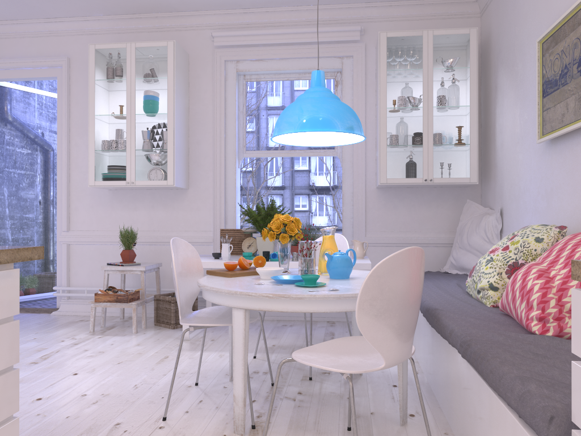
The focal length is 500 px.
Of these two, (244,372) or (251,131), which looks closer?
(244,372)

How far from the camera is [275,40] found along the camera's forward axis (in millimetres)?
4703

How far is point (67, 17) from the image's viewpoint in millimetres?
4955

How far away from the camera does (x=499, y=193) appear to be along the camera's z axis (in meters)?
4.04

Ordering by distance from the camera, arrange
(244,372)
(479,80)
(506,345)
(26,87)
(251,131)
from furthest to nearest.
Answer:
(26,87) → (251,131) → (479,80) → (244,372) → (506,345)

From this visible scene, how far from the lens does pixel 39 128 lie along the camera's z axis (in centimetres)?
584

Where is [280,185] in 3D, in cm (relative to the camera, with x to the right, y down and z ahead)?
(-17, -53, 816)

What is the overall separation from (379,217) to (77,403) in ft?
9.88

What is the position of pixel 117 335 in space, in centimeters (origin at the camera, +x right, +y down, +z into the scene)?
(-140, 95, 407)

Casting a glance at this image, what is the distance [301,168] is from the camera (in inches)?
320

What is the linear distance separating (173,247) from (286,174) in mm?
5683

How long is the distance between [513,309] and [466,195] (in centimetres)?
262

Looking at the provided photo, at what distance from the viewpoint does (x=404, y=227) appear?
4652mm

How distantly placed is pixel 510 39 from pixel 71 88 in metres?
4.04

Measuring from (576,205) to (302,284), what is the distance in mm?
1545

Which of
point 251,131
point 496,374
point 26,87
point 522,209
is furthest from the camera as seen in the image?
point 26,87

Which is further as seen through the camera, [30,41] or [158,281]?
[30,41]

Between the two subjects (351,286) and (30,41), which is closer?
(351,286)

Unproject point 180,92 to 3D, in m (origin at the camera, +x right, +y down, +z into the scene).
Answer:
(-1.02, -1.16, 4.64)

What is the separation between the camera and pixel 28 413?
244cm

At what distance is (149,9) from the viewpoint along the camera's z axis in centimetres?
478

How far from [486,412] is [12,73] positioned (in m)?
5.37

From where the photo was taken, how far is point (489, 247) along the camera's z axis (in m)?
4.00
